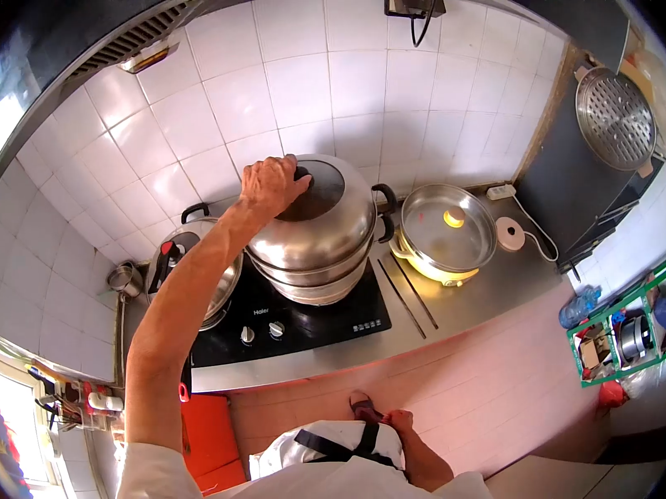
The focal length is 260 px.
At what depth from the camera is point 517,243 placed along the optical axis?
0.857 meters

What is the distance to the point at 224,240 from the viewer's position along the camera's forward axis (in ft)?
1.015

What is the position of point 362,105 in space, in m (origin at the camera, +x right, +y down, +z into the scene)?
(0.080, -0.392, 0.616)

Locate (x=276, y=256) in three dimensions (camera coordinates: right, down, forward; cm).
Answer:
(-11.5, 1.4, 51.1)

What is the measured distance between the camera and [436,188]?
0.800 metres

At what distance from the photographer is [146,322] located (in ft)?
0.772

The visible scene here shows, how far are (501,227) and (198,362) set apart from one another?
1.214m

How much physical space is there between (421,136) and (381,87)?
0.241 m

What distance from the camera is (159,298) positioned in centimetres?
24.9

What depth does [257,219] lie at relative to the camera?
339 millimetres

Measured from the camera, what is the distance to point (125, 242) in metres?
0.735

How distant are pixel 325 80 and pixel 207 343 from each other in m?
0.769

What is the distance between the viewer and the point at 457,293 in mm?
826

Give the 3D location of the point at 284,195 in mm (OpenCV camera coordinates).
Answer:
(-72, -81, 375)

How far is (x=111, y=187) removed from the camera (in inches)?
21.81

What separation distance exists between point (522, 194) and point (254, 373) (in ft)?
4.656
